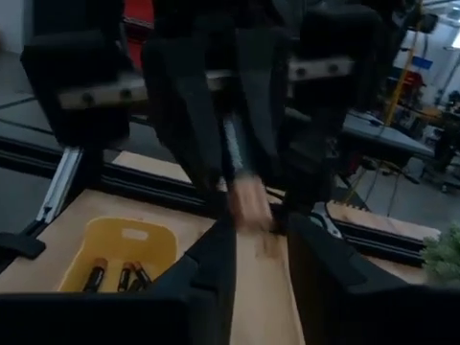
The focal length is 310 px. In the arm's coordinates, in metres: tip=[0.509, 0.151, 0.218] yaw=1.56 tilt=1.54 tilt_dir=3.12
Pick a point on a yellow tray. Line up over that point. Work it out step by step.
Yellow tray: at (124, 251)
Spot straight below the gripper: (256, 226)
Error right in the image ≈ -0.091 m
Error up in the image ≈ 0.216 m (measured parallel to the ground, though from here the point appears below the landing spot)
Image right, in the arm's axes = (cos(yaw), sin(yaw)) = (cos(1.56), sin(1.56)) = (0.011, 1.000)
Image up, in the arm's axes = (-sin(yaw), cos(yaw)) = (-1.000, 0.011)
Move = error right * image right + error up * image up = -0.091 * (0.011, 1.000) + 0.216 * (-1.000, 0.011) = (-0.217, -0.089) m
Target = tip + move = (0.509, 0.151) + (-0.217, -0.089) = (0.292, 0.062) m
Distance to move = sqrt((-0.217)^2 + (-0.089)^2) = 0.235 m
Lined up before moving (within 0.02 m)? 0.235 >= 0.02, so no
